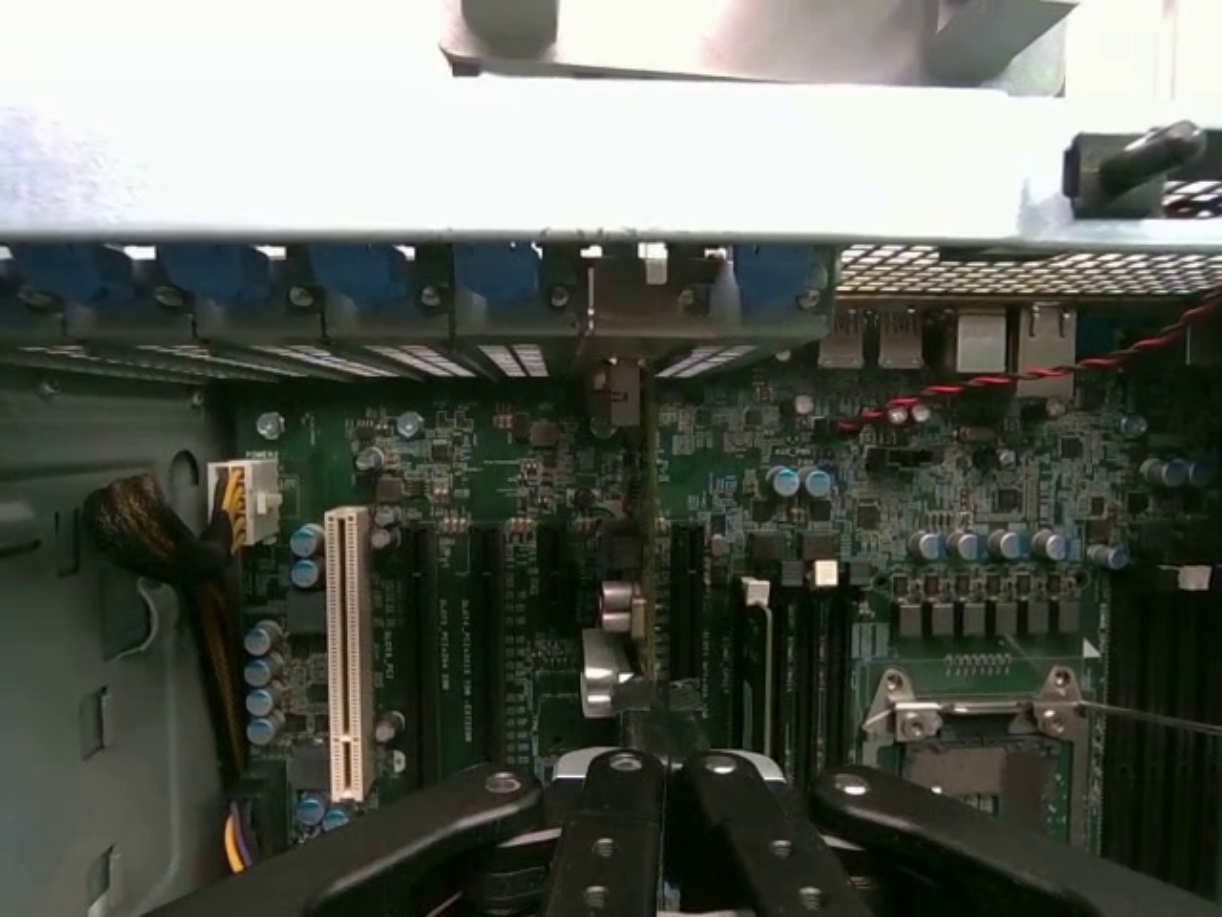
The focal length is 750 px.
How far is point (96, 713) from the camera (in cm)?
17.1
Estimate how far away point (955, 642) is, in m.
0.240
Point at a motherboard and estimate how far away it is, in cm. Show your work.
Location: (881, 593)
Edge pixels: (244, 584), (1111, 597)
Apparent span = √((1111 - 244)² + (597 - 584)²) = 867 px
True span ≈ 27.5 cm
Distance = focal length · true span / apparent span = 750 · 27.5 / 867 = 23.8 cm
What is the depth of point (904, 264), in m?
0.161
